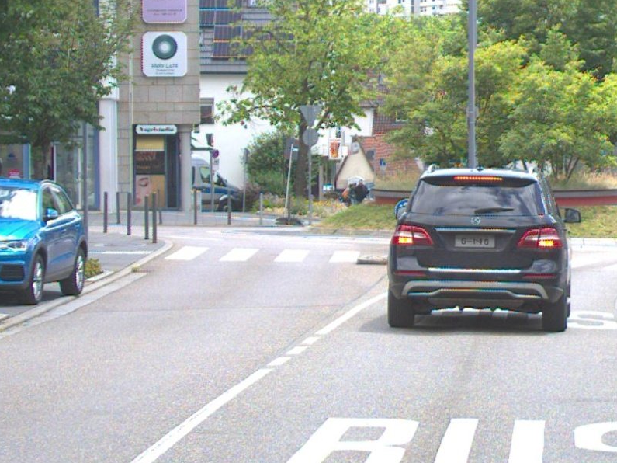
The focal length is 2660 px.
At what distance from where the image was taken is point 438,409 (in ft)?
61.9

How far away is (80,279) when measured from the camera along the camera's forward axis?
117ft

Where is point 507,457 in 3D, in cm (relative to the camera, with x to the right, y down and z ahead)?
(116, 131, 1552)

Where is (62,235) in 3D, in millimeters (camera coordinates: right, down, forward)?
(-3197, 57, 34761)

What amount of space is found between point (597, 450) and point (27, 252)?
61.9 feet

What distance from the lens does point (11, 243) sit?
34.0m

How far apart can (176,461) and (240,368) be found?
8.03 m

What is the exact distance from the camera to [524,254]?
27364 millimetres

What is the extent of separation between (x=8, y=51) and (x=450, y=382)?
415 inches

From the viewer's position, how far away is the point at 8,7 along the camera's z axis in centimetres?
2985

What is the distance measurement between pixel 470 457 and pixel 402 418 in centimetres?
276

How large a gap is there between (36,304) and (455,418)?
17757 mm

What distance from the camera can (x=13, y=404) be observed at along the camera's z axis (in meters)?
19.7

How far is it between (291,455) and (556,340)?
493 inches

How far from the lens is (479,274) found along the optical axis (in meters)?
27.4

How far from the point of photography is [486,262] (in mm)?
27453

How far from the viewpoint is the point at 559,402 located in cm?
1967

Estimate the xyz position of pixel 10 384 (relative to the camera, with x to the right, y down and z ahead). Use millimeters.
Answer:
(-2398, 1229, 21546)
